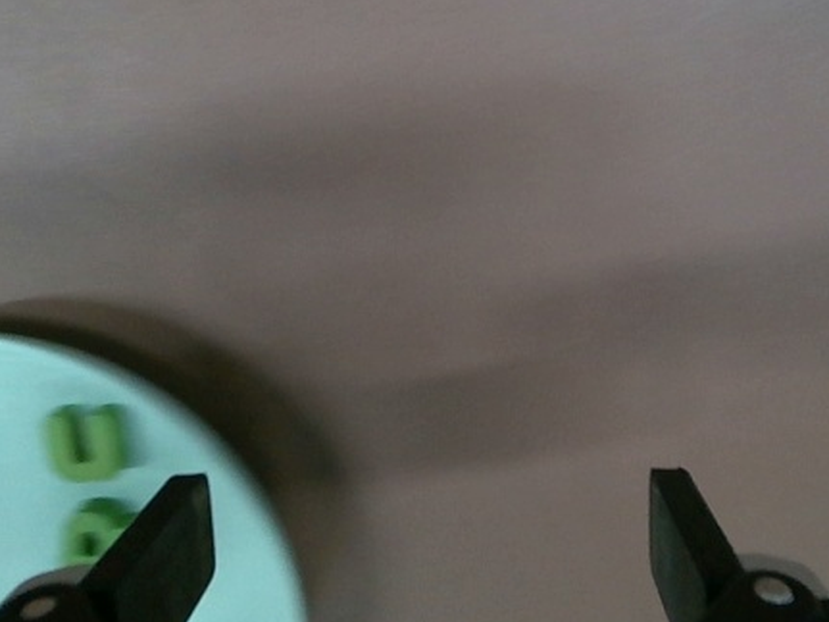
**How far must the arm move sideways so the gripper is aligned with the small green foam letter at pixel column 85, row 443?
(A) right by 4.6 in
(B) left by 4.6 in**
B

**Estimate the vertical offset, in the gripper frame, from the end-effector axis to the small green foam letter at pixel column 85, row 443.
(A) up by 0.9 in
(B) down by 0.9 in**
B

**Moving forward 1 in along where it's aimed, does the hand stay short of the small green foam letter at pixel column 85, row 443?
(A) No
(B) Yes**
B

